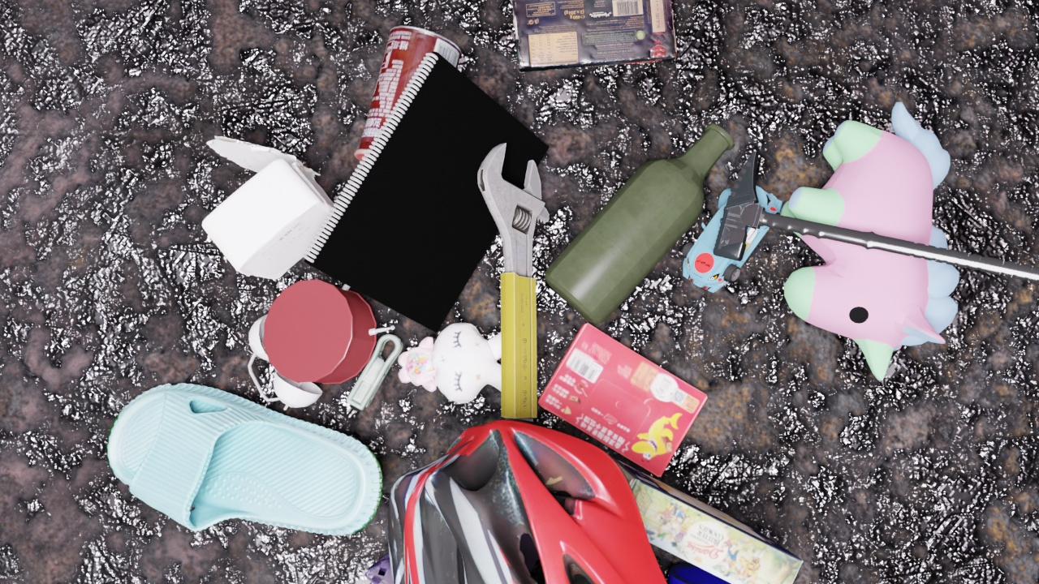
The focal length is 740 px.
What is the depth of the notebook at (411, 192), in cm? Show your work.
Edges: (486, 93), (361, 295)
True size ~ 21.2 cm
Size in the image = sqrt((486 - 361)**2 + (295 - 93)**2) = 238 px
Distance from the camera = focal length * true size / size in the image = 740 * 21.2 / 238 = 65.9 cm
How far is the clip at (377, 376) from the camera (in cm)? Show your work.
Edges: (396, 336), (352, 407)
True size ~ 7.8 cm
Size in the image = sqrt((396 - 352)**2 + (407 - 336)**2) = 84 px
Distance from the camera = focal length * true size / size in the image = 740 * 7.8 / 84 = 68.7 cm
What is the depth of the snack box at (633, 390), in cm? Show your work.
Edges: (560, 361), (685, 435)
True size ~ 13.6 cm
Size in the image = sqrt((685 - 560)**2 + (435 - 361)**2) = 145 px
Distance from the camera = focal length * true size / size in the image = 740 * 13.6 / 145 = 69.4 cm
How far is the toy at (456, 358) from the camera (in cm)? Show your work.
Edges: (398, 363), (500, 363)
True size ~ 9.5 cm
Size in the image = 500 - 398 = 102 px
Distance from the camera = focal length * true size / size in the image = 740 * 9.5 / 102 = 68.9 cm
